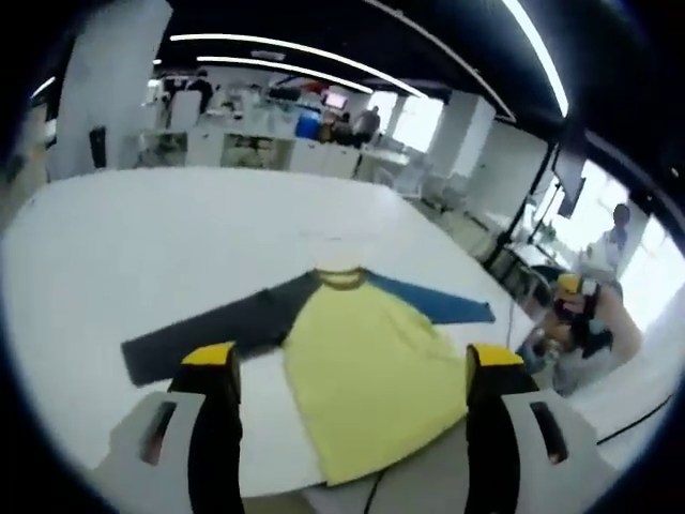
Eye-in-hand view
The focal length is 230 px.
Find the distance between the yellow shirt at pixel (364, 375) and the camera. about 353 mm
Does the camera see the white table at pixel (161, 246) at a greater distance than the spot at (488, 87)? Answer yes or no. no
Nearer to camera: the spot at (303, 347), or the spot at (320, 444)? the spot at (320, 444)
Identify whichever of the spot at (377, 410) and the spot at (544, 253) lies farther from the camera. the spot at (544, 253)
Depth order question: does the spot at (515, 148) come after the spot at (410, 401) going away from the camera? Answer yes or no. yes
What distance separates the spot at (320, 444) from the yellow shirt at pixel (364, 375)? about 151 mm
